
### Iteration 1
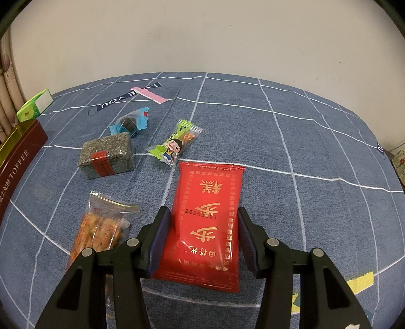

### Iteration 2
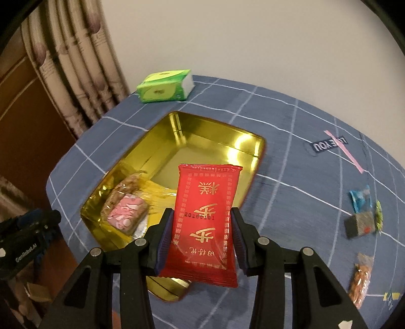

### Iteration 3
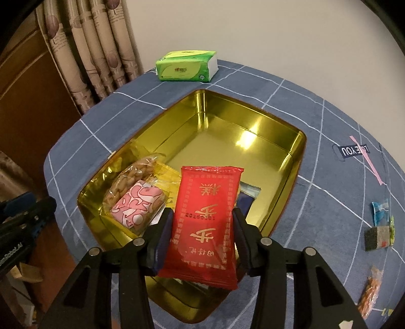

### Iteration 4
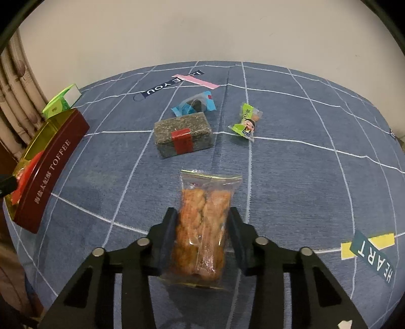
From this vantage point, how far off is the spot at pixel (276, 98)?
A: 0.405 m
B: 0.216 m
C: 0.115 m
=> B
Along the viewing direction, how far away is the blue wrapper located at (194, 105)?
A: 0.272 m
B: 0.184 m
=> B
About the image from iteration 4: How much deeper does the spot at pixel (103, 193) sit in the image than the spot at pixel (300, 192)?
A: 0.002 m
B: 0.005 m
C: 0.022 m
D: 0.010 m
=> C
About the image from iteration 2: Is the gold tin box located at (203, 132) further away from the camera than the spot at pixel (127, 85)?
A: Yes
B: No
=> B
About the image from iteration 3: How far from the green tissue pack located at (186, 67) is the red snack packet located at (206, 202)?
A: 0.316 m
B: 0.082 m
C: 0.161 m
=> A
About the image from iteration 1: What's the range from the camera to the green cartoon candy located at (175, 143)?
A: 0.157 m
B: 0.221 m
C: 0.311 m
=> A
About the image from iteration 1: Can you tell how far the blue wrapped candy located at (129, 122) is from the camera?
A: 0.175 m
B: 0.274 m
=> A
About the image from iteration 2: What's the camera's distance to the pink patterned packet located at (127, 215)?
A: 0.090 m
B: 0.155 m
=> B
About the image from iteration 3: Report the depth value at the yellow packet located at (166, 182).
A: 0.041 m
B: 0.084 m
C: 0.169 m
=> C
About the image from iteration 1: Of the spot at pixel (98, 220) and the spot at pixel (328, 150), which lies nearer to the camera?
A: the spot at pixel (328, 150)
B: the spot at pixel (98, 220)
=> B
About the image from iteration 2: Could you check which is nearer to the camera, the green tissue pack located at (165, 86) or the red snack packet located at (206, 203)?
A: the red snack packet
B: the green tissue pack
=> A
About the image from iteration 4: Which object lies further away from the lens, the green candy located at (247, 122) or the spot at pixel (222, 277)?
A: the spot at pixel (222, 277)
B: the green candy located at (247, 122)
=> B
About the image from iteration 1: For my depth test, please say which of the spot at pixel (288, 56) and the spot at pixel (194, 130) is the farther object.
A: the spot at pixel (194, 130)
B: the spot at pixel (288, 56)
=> B
